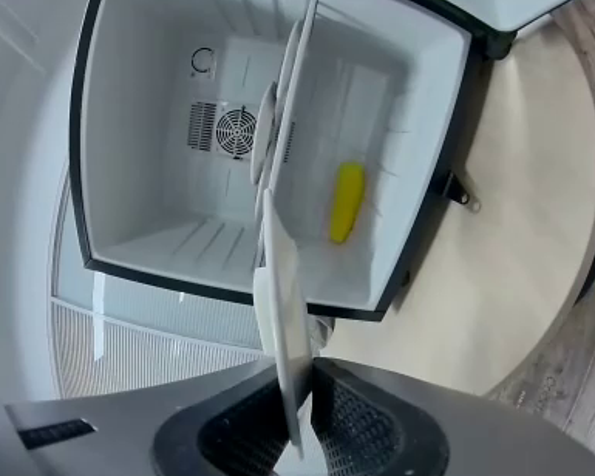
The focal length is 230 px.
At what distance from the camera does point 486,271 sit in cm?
19.4

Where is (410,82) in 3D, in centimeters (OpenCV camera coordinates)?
(16.6, -23.4, 29.3)

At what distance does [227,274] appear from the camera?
1.026 feet

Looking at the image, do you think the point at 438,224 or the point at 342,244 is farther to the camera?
the point at 342,244

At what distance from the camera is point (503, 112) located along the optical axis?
18.7 centimetres

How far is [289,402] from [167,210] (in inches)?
17.58

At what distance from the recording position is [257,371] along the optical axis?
0.088m

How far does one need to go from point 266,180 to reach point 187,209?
235 mm

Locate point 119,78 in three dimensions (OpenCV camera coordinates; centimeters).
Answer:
(-23.5, -21.3, 23.3)

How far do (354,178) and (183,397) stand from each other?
0.411 metres

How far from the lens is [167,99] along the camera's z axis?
0.360 metres

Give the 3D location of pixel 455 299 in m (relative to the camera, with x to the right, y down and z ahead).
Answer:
(0.179, 0.069, 0.229)

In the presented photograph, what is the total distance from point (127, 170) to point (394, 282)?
429 millimetres

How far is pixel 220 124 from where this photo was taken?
1.302ft

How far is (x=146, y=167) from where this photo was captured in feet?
1.175

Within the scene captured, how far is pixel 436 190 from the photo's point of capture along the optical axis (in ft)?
0.830

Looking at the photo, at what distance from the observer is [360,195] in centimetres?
41.9

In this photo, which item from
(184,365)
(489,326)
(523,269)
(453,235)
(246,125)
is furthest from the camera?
(184,365)

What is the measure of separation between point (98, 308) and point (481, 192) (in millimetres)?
1850

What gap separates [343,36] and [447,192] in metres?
0.258

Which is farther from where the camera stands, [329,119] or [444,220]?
[329,119]

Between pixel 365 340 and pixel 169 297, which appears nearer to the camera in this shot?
pixel 365 340

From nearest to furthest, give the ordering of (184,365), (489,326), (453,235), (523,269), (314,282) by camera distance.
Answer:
(523,269)
(489,326)
(453,235)
(314,282)
(184,365)
